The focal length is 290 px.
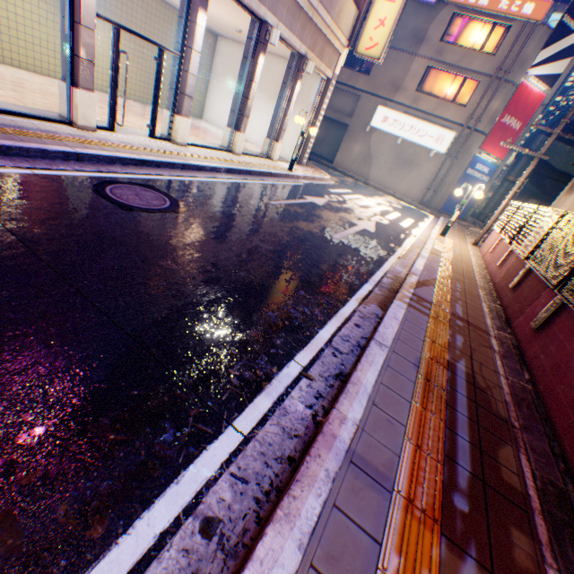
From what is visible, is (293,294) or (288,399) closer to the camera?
(288,399)

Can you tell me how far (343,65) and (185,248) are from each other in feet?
87.8

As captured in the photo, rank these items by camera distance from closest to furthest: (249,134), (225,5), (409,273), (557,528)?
(557,528) → (409,273) → (225,5) → (249,134)

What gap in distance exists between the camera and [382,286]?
5.70 metres

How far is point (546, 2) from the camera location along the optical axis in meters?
16.7

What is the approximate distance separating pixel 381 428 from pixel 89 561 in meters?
2.03

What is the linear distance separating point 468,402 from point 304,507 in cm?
238

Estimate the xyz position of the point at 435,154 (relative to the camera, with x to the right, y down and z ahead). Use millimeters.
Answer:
(11111, -9903, 21484)

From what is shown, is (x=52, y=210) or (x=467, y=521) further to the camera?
(x=52, y=210)

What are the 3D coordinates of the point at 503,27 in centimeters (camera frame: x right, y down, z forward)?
(1377, -1651, 1825)

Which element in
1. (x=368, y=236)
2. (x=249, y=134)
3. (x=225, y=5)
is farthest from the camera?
(x=249, y=134)

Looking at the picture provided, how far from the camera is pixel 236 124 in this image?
1102 cm

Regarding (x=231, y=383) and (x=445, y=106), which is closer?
(x=231, y=383)

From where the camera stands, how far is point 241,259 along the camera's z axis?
4.57 meters

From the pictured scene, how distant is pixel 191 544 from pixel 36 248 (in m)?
3.23

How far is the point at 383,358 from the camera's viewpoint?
3.28 metres

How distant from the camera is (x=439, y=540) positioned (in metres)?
1.82

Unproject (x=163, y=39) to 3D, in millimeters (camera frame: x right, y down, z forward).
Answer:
(-6042, -12107, 14062)

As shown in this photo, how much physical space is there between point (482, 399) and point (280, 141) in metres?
13.4

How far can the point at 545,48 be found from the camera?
17.8m

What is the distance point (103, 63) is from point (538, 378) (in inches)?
714

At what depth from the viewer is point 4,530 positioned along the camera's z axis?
1.36 m

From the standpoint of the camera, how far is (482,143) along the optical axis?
20.3 m
